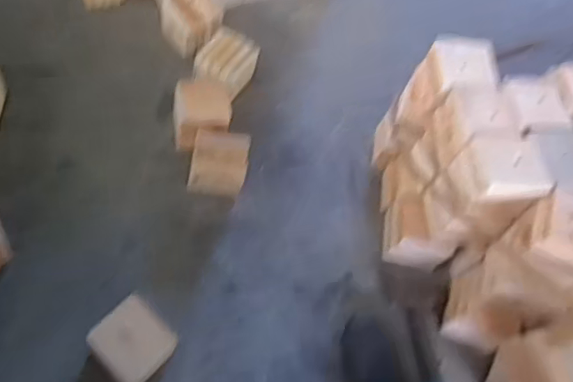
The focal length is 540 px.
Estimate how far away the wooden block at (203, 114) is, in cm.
99.6
